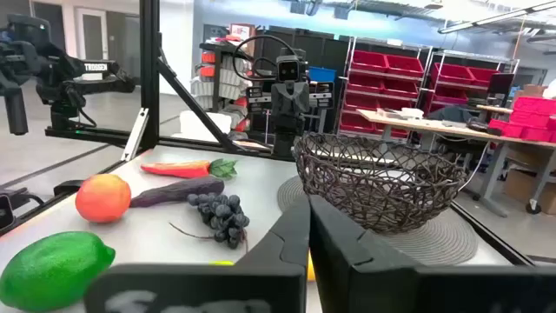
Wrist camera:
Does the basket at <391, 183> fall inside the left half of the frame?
no
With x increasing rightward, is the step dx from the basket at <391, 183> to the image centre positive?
no
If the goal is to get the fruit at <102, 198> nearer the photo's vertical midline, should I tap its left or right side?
left
